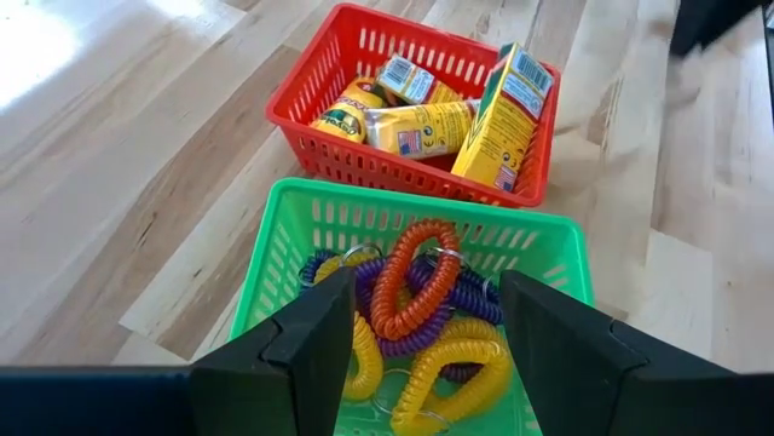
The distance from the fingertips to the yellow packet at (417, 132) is 0.134 m.
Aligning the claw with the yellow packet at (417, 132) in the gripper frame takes 0.005 m to the right and 0.026 m up.
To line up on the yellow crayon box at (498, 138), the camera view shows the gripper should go up.
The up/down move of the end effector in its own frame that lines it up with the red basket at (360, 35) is 0.083 m up.
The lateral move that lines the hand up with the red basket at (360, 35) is 0.031 m to the left.
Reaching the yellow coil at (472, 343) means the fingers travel 0.027 m to the right, 0.057 m down and 0.051 m forward.
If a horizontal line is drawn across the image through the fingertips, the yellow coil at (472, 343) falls below it.
